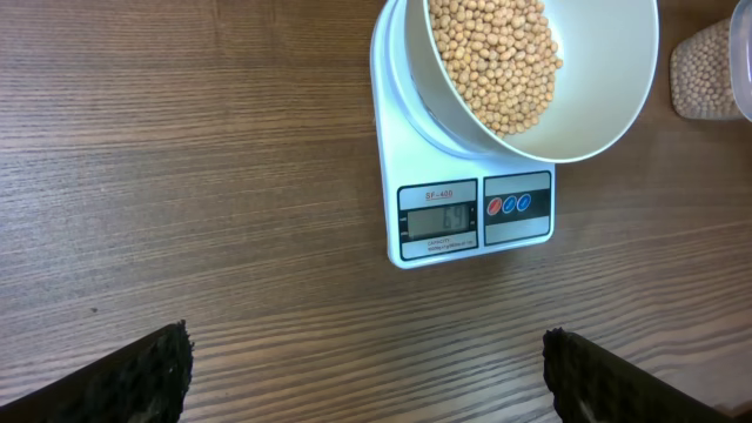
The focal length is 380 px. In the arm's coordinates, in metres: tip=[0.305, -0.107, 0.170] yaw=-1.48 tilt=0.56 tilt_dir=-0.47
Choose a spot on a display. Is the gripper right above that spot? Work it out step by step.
Display: at (440, 221)
Spot straight below the gripper: (295, 262)
Gap right in the picture: about 0.104 m
Gap up in the picture: about 0.029 m
Picture right, in the arm's axes = (cos(yaw), sin(yaw)) = (cos(-1.48), sin(-1.48)) = (0.091, -0.996)
Picture up, in the arm's axes = (-sin(yaw), cos(yaw)) = (0.996, 0.091)
Move = gap right * picture right + gap up * picture up = 0.104 * (0.091, -0.996) + 0.029 * (0.996, 0.091) = (0.038, -0.101) m
Target = tip + move = (0.305, -0.107) + (0.038, -0.101) = (0.343, -0.208) m
Length of the move = sqrt(0.038^2 + (-0.101)^2) = 0.108 m
Lined up (within 0.02 m)? 0.108 >= 0.02, so no
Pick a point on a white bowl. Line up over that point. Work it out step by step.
White bowl: at (604, 29)
Spot straight below the gripper: (295, 262)
Gap right in the picture: about 0.201 m
Gap up in the picture: about 0.162 m
Picture right, in the arm's axes = (cos(yaw), sin(yaw)) = (cos(-1.48), sin(-1.48)) = (0.091, -0.996)
Picture up, in the arm's axes = (-sin(yaw), cos(yaw)) = (0.996, 0.091)
Move = gap right * picture right + gap up * picture up = 0.201 * (0.091, -0.996) + 0.162 * (0.996, 0.091) = (0.180, -0.185) m
Target = tip + move = (0.305, -0.107) + (0.180, -0.185) = (0.485, -0.292) m
Length of the move = sqrt(0.180^2 + (-0.185)^2) = 0.258 m
Lined up already (within 0.02 m)? 0.258 >= 0.02, so no
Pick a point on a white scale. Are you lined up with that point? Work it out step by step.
White scale: at (468, 194)
Spot straight below the gripper: (295, 262)
Gap right in the picture: about 0.126 m
Gap up in the picture: about 0.050 m
Picture right, in the arm's axes = (cos(yaw), sin(yaw)) = (cos(-1.48), sin(-1.48)) = (0.091, -0.996)
Picture up, in the arm's axes = (-sin(yaw), cos(yaw)) = (0.996, 0.091)
Move = gap right * picture right + gap up * picture up = 0.126 * (0.091, -0.996) + 0.050 * (0.996, 0.091) = (0.061, -0.121) m
Target = tip + move = (0.305, -0.107) + (0.061, -0.121) = (0.366, -0.228) m
Length of the move = sqrt(0.061^2 + (-0.121)^2) = 0.136 m
Lined up (within 0.02 m)? 0.136 >= 0.02, so no
